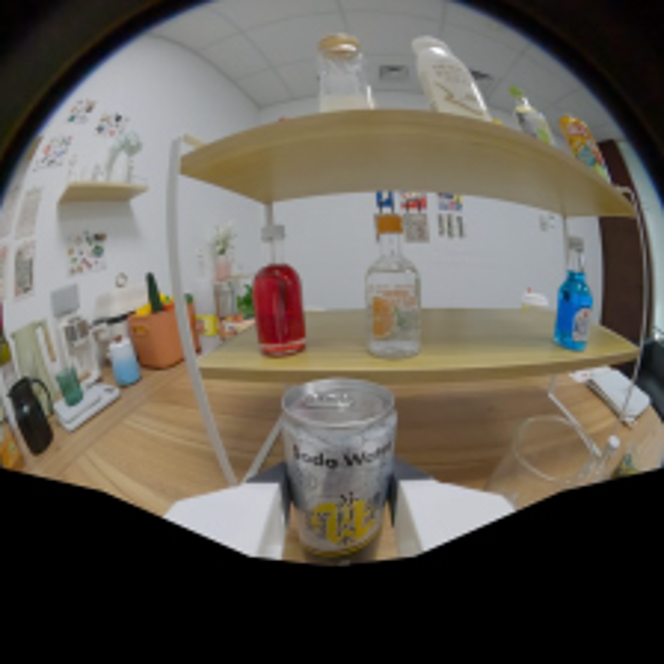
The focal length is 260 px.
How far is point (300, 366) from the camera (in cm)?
17.5
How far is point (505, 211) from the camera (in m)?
1.576
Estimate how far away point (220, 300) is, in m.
0.622
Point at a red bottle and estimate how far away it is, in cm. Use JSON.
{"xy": [277, 289], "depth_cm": 17.9}
